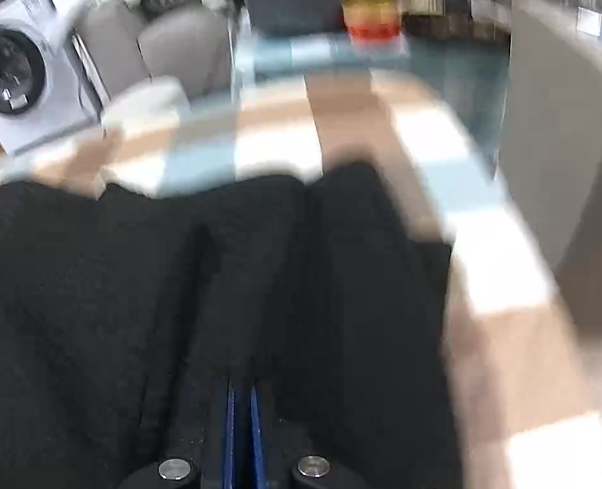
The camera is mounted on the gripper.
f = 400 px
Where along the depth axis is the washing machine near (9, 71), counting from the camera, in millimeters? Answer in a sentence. From where the picture was taken, the washing machine near (9, 71) is about 1260 millimeters away.
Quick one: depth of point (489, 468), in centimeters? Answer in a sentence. The depth of point (489, 468) is 12.5 centimeters.
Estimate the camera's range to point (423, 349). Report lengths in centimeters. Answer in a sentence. The estimated depth of point (423, 349) from the camera is 14.2 centimeters.
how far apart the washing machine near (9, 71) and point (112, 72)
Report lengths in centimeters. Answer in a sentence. The washing machine near (9, 71) and point (112, 72) are 58.8 centimeters apart.
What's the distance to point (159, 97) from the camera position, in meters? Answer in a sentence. The camera is separated from point (159, 97) by 1.086 meters.
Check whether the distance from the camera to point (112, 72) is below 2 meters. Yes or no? Yes
